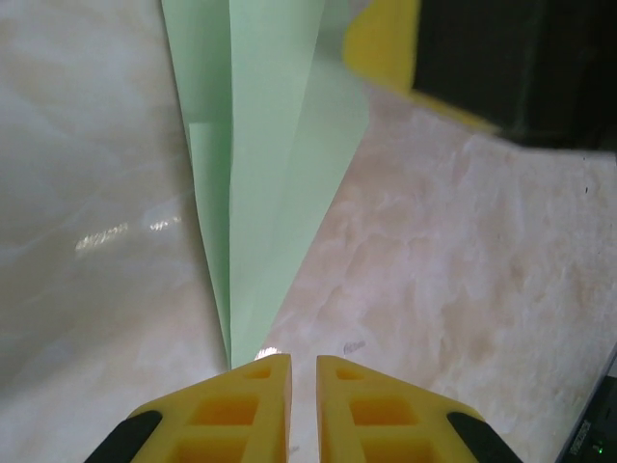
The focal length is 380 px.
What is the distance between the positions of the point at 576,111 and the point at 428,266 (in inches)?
5.78

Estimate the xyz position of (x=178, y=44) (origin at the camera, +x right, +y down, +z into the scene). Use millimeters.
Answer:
(-42, -65, 129)

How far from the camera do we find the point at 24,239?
10.5 cm

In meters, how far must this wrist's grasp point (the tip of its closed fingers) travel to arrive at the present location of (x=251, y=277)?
0.06

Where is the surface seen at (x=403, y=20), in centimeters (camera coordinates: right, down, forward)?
(2.8, -5.9, 10.3)

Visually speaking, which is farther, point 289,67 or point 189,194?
point 289,67

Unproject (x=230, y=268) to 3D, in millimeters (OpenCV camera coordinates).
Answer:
(-27, 13, 142)

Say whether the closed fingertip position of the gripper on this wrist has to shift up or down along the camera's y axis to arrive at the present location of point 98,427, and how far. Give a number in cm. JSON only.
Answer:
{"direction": "down", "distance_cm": 2.5}

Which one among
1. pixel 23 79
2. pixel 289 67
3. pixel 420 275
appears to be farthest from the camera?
pixel 420 275

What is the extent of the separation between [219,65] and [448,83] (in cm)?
8.3

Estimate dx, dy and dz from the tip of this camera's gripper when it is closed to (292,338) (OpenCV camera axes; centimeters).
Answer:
(-0.5, 0.9, 6.5)

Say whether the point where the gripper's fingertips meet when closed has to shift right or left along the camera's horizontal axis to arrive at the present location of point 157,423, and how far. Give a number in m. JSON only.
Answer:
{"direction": "left", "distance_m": 0.024}

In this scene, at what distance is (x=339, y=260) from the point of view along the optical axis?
175mm

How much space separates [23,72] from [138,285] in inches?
2.72

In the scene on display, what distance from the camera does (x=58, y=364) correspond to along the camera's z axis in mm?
110

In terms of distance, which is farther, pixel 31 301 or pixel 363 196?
pixel 363 196

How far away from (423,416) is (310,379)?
0.351 feet

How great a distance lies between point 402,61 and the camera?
0.11 m

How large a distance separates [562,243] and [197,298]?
0.34 metres

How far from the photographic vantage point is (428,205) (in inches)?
8.49

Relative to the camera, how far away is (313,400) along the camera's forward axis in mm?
165

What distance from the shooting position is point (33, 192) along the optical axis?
0.349ft

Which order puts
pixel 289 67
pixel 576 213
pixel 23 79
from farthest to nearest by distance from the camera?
pixel 576 213, pixel 289 67, pixel 23 79

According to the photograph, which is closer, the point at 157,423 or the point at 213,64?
the point at 157,423

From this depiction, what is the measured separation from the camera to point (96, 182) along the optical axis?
0.380 feet

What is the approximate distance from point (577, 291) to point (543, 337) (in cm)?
8.5

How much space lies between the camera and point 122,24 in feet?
0.40
